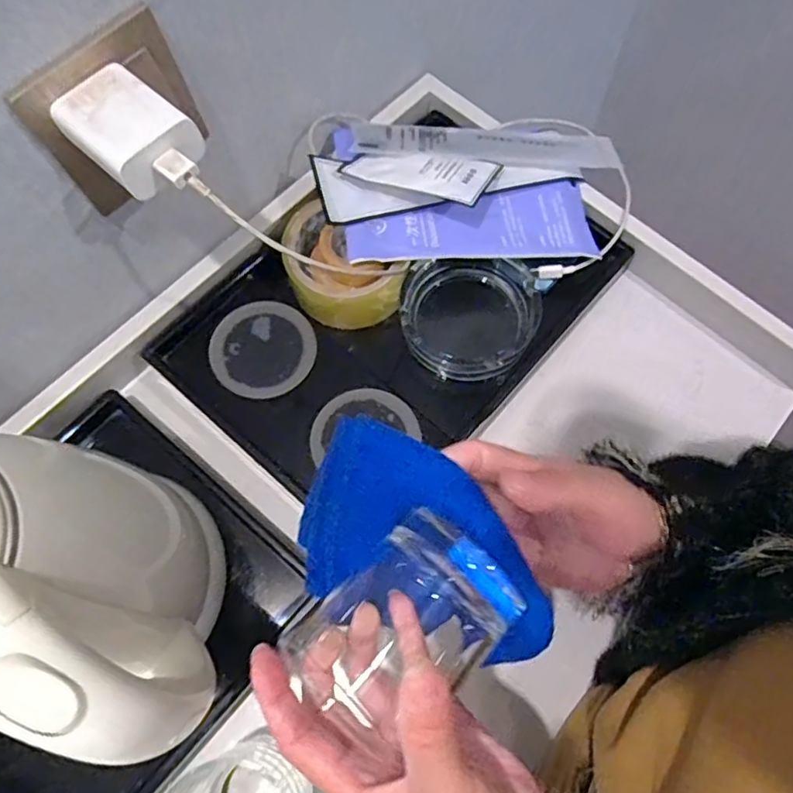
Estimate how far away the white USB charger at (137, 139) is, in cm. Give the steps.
Edge pixels: (73, 87), (184, 185)
Actual size ≈ 7.3 cm
Apparent size = √((184 − 73)² + (185 − 87)²) = 148 px
Focal length ≈ 600 px
Depth = focal length × actual size ÷ apparent size = 600 × 7.3 ÷ 148 = 29.6 cm
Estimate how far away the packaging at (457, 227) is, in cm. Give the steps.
Edge pixels: (344, 227), (587, 222)
Actual size ≈ 18.3 cm
Apparent size = √((587 − 344)² + (227 − 222)²) = 243 px
Depth = focal length × actual size ÷ apparent size = 600 × 18.3 ÷ 243 = 45.2 cm
